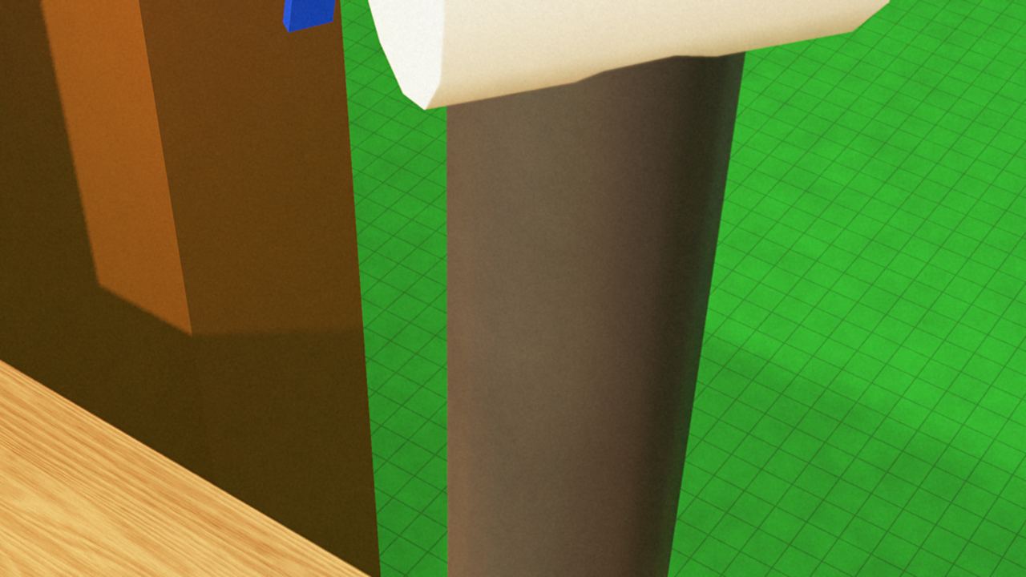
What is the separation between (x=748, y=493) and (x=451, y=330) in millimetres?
1587

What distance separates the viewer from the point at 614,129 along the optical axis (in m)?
0.400

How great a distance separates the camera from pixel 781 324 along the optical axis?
223.5 centimetres

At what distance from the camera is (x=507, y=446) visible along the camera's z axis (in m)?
0.487

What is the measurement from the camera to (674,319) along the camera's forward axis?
45.7 centimetres

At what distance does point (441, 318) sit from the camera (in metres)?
2.240

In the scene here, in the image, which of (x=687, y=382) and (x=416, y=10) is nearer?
(x=416, y=10)

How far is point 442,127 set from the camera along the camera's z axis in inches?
99.73

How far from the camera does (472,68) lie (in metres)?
0.362

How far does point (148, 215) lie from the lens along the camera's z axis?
132.0cm

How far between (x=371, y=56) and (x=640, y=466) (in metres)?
2.215

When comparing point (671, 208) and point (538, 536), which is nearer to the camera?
point (671, 208)

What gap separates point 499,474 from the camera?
0.498 m

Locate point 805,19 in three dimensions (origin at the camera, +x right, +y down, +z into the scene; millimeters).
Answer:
(63, -58, 384)

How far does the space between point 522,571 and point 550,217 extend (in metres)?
0.144

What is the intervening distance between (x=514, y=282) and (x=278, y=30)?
2.993 ft

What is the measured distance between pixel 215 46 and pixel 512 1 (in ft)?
3.094

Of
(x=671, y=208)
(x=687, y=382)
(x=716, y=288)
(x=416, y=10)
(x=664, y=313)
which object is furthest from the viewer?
(x=716, y=288)

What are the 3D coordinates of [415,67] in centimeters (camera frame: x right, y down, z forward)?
(-2.1, -4.7, 38.3)

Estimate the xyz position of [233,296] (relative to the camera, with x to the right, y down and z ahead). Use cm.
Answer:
(-22.0, 0.7, 140.7)

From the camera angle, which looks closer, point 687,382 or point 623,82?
point 623,82

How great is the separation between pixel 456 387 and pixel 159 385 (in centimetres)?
100.2

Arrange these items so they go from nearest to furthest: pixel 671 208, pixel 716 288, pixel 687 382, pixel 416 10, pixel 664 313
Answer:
pixel 416 10, pixel 671 208, pixel 664 313, pixel 687 382, pixel 716 288
